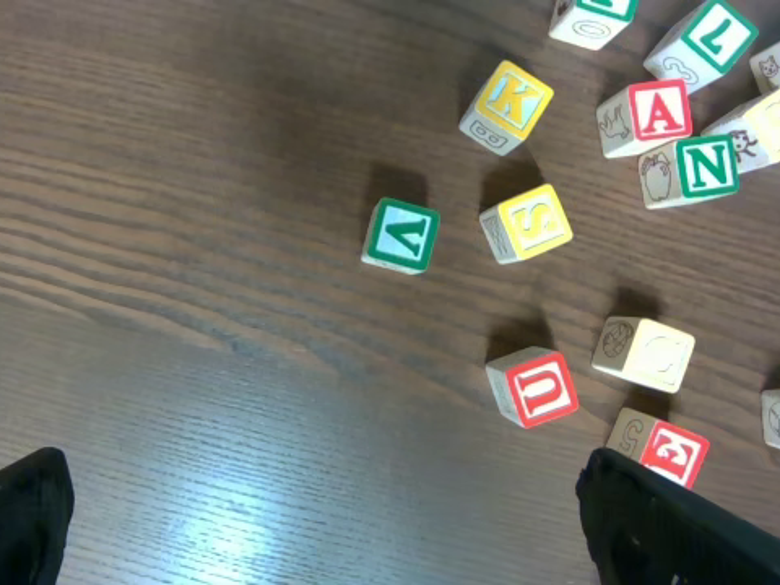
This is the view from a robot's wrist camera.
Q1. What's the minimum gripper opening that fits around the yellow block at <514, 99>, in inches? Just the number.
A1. 1.2

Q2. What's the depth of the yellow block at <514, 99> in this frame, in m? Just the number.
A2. 0.258

